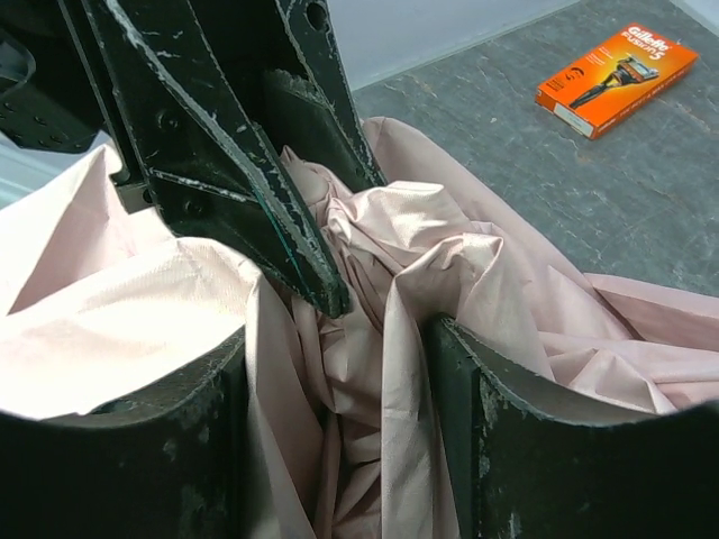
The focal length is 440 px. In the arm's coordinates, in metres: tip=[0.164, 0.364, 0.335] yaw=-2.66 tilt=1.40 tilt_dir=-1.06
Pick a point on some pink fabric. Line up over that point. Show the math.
Pink fabric: at (372, 282)
Going straight down, the gripper lands at: (351, 323)
Gap right in the picture ≈ 0.011 m
Gap up in the picture ≈ -0.002 m
Picture right, in the arm's axes = (cos(yaw), sin(yaw)) = (cos(-2.66), sin(-2.66)) = (-0.886, -0.463)
Picture up, in the arm's axes = (-sin(yaw), cos(yaw)) = (0.463, -0.886)
Move = gap right × picture right + gap up × picture up = 0.011 × (-0.886, -0.463) + (-0.002) × (0.463, -0.886) = (-0.011, -0.003) m
New position = tip + move = (0.164, 0.364) + (-0.011, -0.003) = (0.153, 0.361) m
Distance to move = √((-0.011)² + (-0.003)²) = 0.011 m
Lined up before the move (within 0.02 m)? 0.011 < 0.02, so yes
